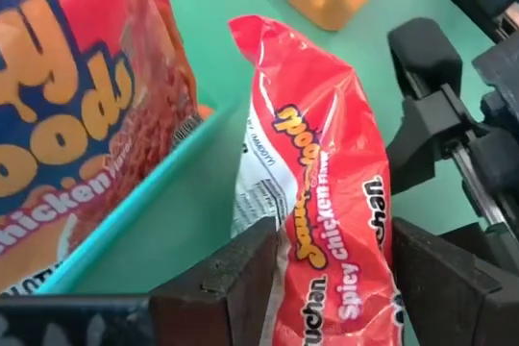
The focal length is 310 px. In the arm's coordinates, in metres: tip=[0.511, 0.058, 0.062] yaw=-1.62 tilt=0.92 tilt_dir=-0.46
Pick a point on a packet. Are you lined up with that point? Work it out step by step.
Packet: pixel (321, 183)
Where the gripper would land, going straight down: (333, 230)
Offset right in the picture ≈ -0.013 m
Offset up in the picture ≈ 0.009 m
Picture right, in the arm's axes = (cos(yaw), sin(yaw)) = (cos(-1.62), sin(-1.62)) = (-0.049, -0.999)
Picture up, in the arm's axes = (-sin(yaw), cos(yaw)) = (0.999, -0.049)
Move = offset right × picture right + offset up × picture up = -0.013 × (-0.049, -0.999) + 0.009 × (0.999, -0.049) = (0.010, 0.013) m
Target = tip + move = (0.511, 0.058) + (0.010, 0.013) = (0.521, 0.071) m
Length of the move = √(0.010² + 0.013²) = 0.016 m
Lined up (within 0.02 m)? 0.016 < 0.02, so yes
